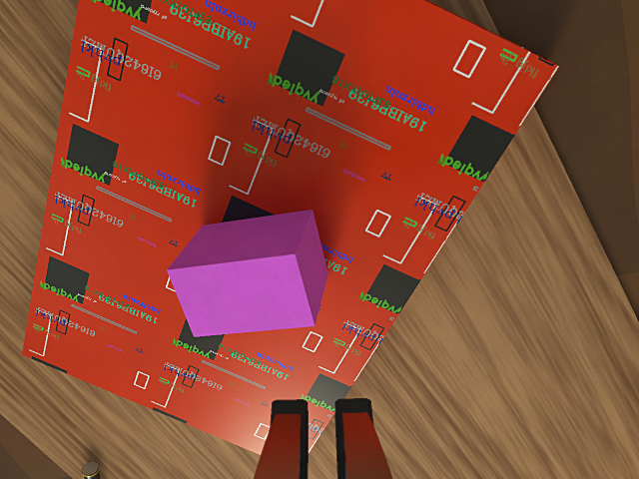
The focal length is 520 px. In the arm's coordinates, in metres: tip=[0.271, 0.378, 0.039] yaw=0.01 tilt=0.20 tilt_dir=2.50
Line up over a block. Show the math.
Block: pixel (252, 274)
Spot straight below the gripper: (350, 260)
Offset right in the image ≈ -0.032 m
Offset up in the image ≈ 0.013 m (as if seen from straight overhead; perspective puts the point's pixel below the landing spot)
Image right, in the arm's axes = (cos(yaw), sin(yaw)) = (cos(0.01), sin(0.01)) = (1.000, 0.010)
Image up, in the arm's axes = (-sin(yaw), cos(yaw)) = (-0.010, 1.000)
Move = offset right * image right + offset up * image up = -0.032 * (1.000, 0.010) + 0.013 * (-0.010, 1.000) = (-0.032, 0.013) m
Goal = tip + move = (0.271, 0.378) + (-0.032, 0.013) = (0.239, 0.391) m
Distance to move = sqrt((-0.032)^2 + 0.013^2) = 0.035 m
Lined up to begin with (within 0.02 m)? 0.035 >= 0.02, so no
